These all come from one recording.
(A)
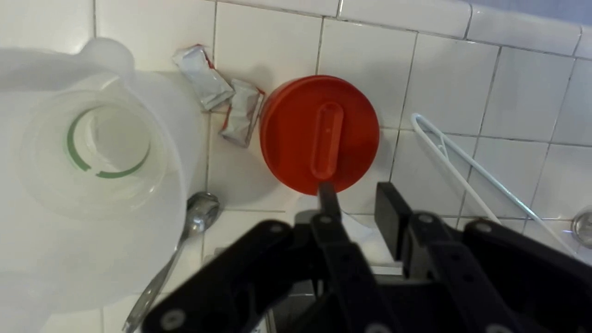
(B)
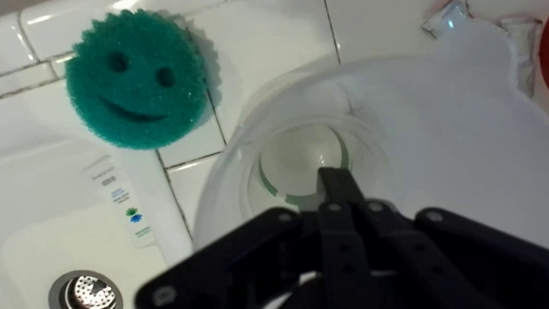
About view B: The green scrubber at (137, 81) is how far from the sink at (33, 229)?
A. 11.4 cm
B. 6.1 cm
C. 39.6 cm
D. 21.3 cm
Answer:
C. 39.6 cm
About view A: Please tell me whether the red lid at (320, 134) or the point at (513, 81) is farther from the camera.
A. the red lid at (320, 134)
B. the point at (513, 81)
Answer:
B. the point at (513, 81)
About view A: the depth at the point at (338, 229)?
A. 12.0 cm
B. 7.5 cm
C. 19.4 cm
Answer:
A. 12.0 cm
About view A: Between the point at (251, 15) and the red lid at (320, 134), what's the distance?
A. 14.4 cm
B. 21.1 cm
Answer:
A. 14.4 cm
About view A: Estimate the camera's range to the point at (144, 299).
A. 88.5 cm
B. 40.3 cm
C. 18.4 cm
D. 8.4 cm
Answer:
B. 40.3 cm
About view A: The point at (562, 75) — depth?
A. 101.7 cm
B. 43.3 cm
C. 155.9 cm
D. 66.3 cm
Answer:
B. 43.3 cm
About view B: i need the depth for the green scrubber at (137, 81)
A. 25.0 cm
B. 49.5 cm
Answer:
A. 25.0 cm
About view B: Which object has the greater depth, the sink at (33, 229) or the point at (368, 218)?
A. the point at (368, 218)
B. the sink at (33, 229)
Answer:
B. the sink at (33, 229)
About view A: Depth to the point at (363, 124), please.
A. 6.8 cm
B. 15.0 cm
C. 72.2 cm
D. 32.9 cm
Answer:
D. 32.9 cm
